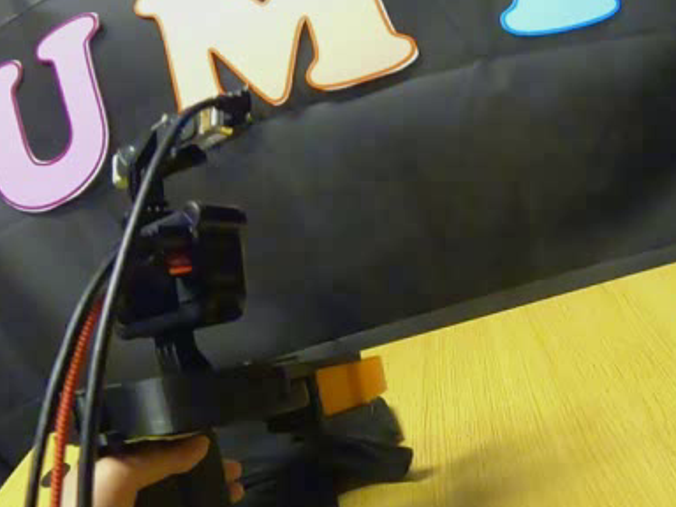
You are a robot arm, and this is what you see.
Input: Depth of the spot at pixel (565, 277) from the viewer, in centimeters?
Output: 79.1 centimeters, roughly.
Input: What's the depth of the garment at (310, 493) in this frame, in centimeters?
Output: Estimated at 41.4 centimeters.
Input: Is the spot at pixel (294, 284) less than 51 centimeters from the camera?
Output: no
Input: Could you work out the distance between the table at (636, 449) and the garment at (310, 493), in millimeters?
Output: About 250 millimeters, straight-line.
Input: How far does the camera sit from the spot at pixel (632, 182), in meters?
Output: Around 0.743 meters.
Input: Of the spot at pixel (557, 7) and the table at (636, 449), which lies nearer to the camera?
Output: The table at (636, 449) sits closer.
